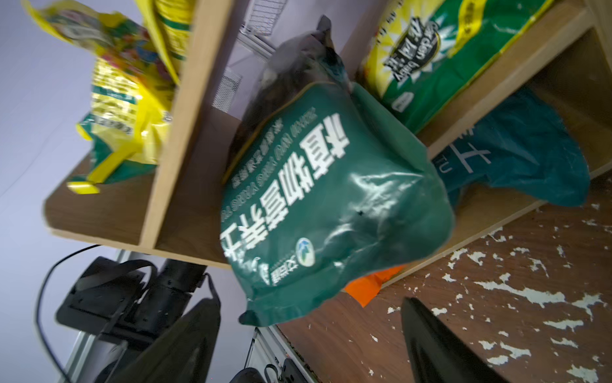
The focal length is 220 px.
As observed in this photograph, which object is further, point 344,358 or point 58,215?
point 344,358

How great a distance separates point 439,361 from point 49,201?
28.8 centimetres

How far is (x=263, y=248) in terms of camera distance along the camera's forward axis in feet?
0.592

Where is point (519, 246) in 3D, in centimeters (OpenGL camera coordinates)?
(22.3, -5.3, -23.3)

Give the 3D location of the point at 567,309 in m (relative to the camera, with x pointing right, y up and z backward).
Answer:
(0.228, -0.096, -0.195)

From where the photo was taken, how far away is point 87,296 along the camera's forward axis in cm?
26.0

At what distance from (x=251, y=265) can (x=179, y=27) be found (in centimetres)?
16.5

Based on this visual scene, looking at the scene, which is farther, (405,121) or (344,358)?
(344,358)

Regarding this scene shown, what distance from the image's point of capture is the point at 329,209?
137 millimetres

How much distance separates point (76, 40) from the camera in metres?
0.143

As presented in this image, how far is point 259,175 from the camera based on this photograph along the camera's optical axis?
187mm

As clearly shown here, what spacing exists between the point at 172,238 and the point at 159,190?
0.269 feet

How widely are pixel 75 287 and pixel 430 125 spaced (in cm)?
39.6

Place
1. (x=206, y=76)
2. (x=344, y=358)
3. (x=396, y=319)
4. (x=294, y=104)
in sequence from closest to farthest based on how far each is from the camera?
(x=206, y=76), (x=294, y=104), (x=396, y=319), (x=344, y=358)

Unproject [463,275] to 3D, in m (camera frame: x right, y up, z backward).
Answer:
(0.188, -0.094, -0.267)

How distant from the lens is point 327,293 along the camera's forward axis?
0.489 ft

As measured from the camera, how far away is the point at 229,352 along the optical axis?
24.23 inches

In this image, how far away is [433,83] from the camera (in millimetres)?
151

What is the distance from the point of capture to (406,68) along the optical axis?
6.39 inches

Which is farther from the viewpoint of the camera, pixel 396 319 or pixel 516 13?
pixel 396 319

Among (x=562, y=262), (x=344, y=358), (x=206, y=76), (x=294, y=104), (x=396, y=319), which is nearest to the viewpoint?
(x=206, y=76)

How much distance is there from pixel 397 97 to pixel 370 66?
0.141ft

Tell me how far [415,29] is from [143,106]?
0.690ft
